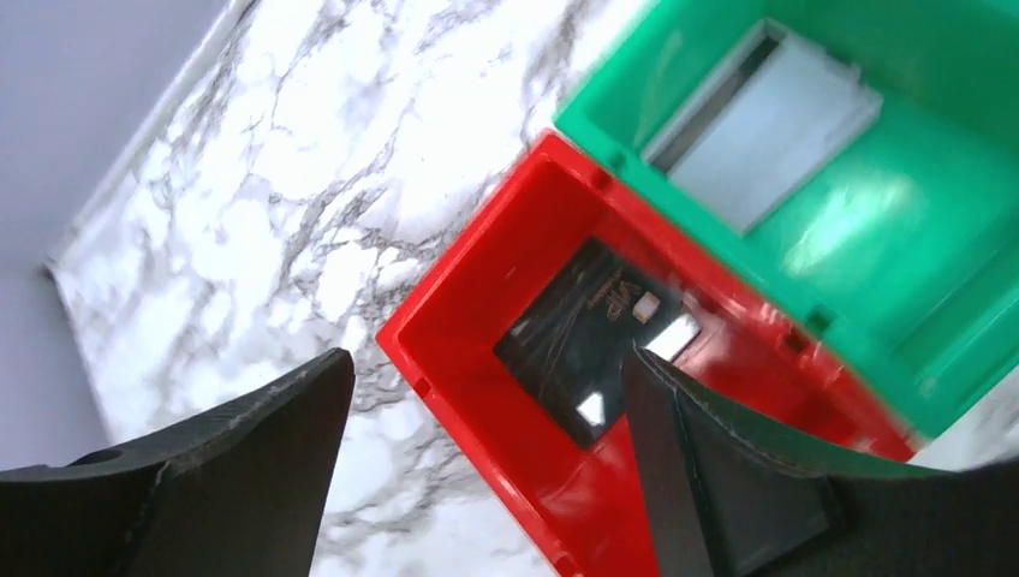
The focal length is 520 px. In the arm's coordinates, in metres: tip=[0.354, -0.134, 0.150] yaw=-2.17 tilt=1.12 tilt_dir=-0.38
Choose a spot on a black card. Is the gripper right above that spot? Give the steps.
Black card: pixel (603, 307)
Spot straight below the gripper: (600, 376)
Gap right in the image: about 0.003 m
Gap up in the image: about 0.036 m
Image right, in the arm's axes = (cos(yaw), sin(yaw)) = (cos(-2.17), sin(-2.17)) = (-0.564, -0.826)
Image up, in the arm's axes = (-sin(yaw), cos(yaw)) = (0.826, -0.564)
Move = gap right * image right + gap up * image up = 0.003 * (-0.564, -0.826) + 0.036 * (0.826, -0.564) = (0.028, -0.023) m
Target = tip + move = (0.354, -0.134) + (0.028, -0.023) = (0.382, -0.157) m
Distance to move = sqrt(0.028^2 + (-0.023)^2) = 0.036 m
Lined up (within 0.02 m)? 0.036 >= 0.02, so no
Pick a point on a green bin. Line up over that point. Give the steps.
Green bin: pixel (879, 253)
Spot straight below the gripper: (600, 376)
Gap right in the image: about 0.127 m
Gap up in the image: about 0.052 m
Image right, in the arm's axes = (cos(yaw), sin(yaw)) = (cos(-2.17), sin(-2.17)) = (-0.564, -0.826)
Image up, in the arm's axes = (-sin(yaw), cos(yaw)) = (0.826, -0.564)
Move = gap right * image right + gap up * image up = 0.127 * (-0.564, -0.826) + 0.052 * (0.826, -0.564) = (-0.029, -0.134) m
Target = tip + move = (0.354, -0.134) + (-0.029, -0.134) = (0.325, -0.268) m
Distance to move = sqrt((-0.029)^2 + (-0.134)^2) = 0.137 m
Lined up before the move (within 0.02 m)? 0.137 >= 0.02, so no
